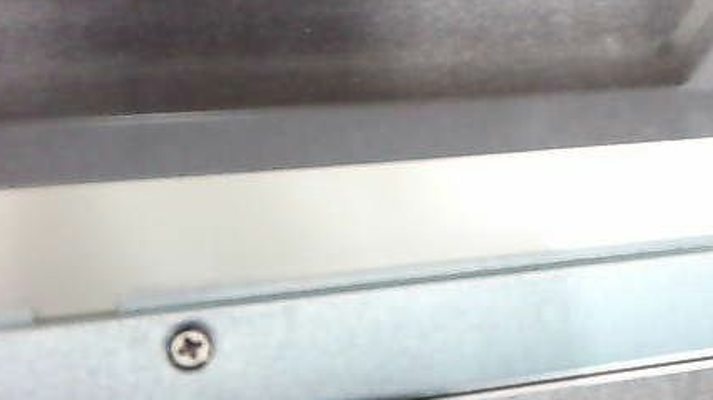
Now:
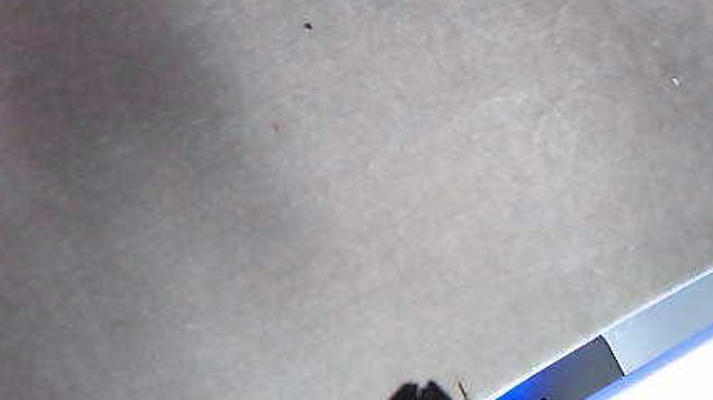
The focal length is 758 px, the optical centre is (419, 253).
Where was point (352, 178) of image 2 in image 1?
out of view
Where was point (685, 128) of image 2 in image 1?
out of view
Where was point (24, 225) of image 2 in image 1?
out of view
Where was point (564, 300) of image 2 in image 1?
out of view
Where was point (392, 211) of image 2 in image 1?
out of view
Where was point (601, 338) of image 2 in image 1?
out of view
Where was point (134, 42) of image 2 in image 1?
out of view
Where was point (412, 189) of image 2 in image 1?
out of view
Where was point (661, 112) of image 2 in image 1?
out of view
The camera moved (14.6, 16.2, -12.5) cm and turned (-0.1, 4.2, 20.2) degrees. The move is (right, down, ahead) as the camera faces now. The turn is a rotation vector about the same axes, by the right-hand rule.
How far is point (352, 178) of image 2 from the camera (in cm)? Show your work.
Match in image 1: out of view, so can't triangulate
Depth by eye: about 33.2 cm
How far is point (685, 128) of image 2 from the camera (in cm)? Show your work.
Match in image 1: out of view, so can't triangulate
Depth by eye: about 38.1 cm
